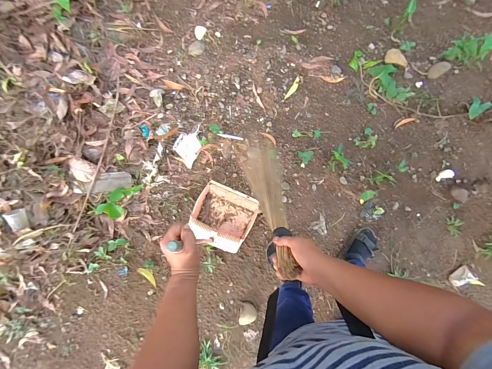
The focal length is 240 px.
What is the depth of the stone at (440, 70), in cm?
109.4
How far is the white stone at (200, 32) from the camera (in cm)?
119.2
